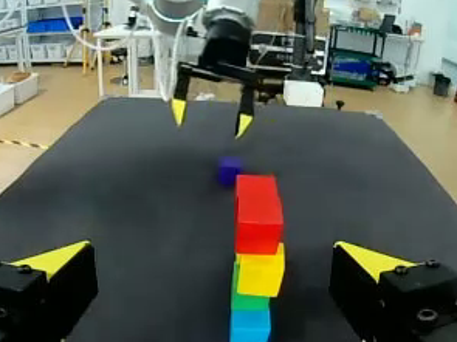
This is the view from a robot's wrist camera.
**Question:** If a point cloud filter discards everything beyond a cutoff distance, which of the small purple cube at [231, 166] or the red cube at [257, 201] could survive while the other is cut?
**Answer:** the red cube

**Question:** If someone denied that the small purple cube at [231, 166] is nearer the camera than the red cube at [257, 201], would they be right or wrong?
**Answer:** right

